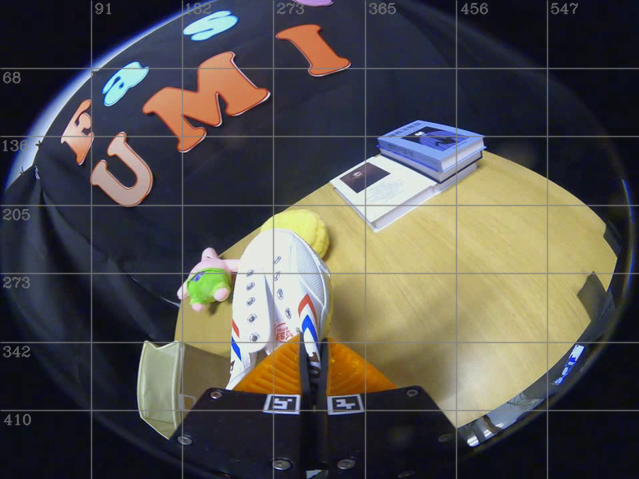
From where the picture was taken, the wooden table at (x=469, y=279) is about 0.269 meters away.
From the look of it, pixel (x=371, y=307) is 0.330 meters from the camera.
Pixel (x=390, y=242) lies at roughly 0.403 meters from the camera.
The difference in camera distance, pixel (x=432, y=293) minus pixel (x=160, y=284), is -0.543 meters.
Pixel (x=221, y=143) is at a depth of 0.582 meters.
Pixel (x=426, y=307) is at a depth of 0.282 meters.
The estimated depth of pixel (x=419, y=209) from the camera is 0.416 meters.
